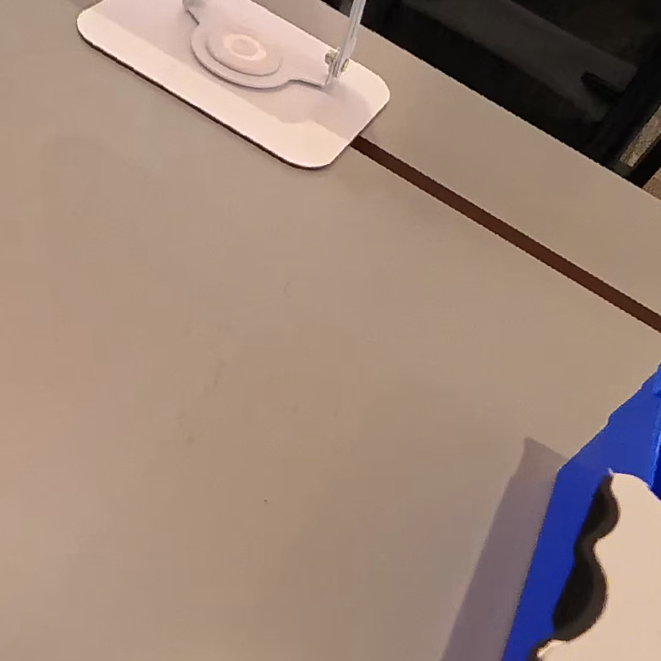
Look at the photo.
From the look of it, the spot at pixel [119, 548] is 28 centimetres from the camera.
From where the picture was taken, the spot at pixel [244, 421] is about 35 centimetres away.
The actual distance between the spot at pixel [119, 548] and the grey table at [143, 342] is close to 13 centimetres.
Seen from the camera, the grey table at [143, 342] lies at a depth of 37 centimetres.
The actual distance between the spot at pixel [45, 485] and the spot at pixel [158, 349] is close to 11 centimetres.
From the lens, the spot at pixel [162, 162] is about 47 centimetres away.
